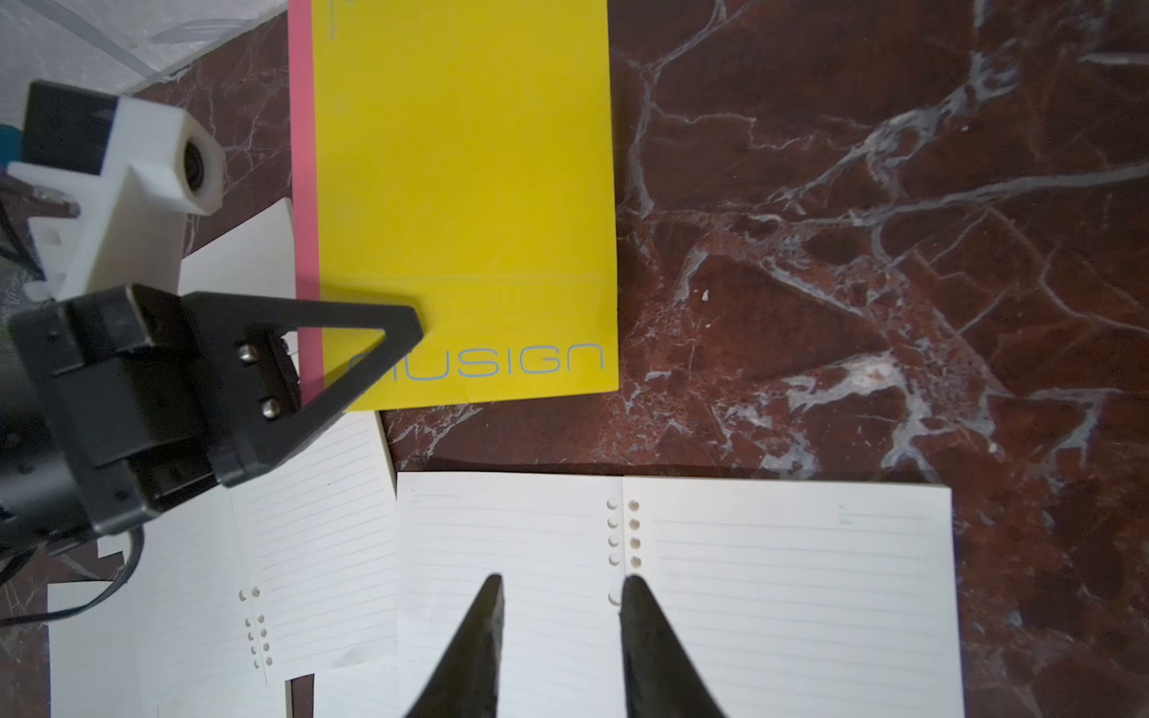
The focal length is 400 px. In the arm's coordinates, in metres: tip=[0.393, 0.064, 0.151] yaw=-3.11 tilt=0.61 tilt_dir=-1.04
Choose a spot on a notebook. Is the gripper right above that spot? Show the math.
Notebook: at (799, 577)
Spot straight below the gripper: (644, 472)
Error right in the picture ≈ 0.077 m
Error up in the picture ≈ -0.043 m
Picture right, in the arm's axes = (cos(yaw), sin(yaw)) = (cos(-3.11), sin(-3.11)) = (-1.000, -0.032)
Picture up, in the arm's axes = (-sin(yaw), cos(yaw)) = (0.032, -1.000)
Move = error right × picture right + error up × picture up = 0.077 × (-1.000, -0.032) + (-0.043) × (0.032, -1.000) = (-0.078, 0.041) m
Target = tip + move = (0.393, 0.064) + (-0.078, 0.041) = (0.315, 0.105) m
Length of the move = √((-0.078)² + 0.041²) = 0.088 m
Lined up (within 0.02 m)? 0.088 ≥ 0.02, so no
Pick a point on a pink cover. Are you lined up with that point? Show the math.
Pink cover: at (301, 70)
Spot straight below the gripper: (644, 472)
Error right in the picture ≈ -0.132 m
Error up in the picture ≈ 0.173 m
Picture right, in the arm's axes = (cos(yaw), sin(yaw)) = (cos(-3.11), sin(-3.11)) = (-1.000, -0.032)
Picture up, in the arm's axes = (-sin(yaw), cos(yaw)) = (0.032, -1.000)
Move = error right × picture right + error up × picture up = -0.132 × (-1.000, -0.032) + 0.173 × (0.032, -1.000) = (0.138, -0.169) m
Target = tip + move = (0.393, 0.064) + (0.138, -0.169) = (0.531, -0.105) m
Length of the move = √(0.138² + (-0.169)²) = 0.218 m
Lined up (within 0.02 m)? 0.218 ≥ 0.02, so no
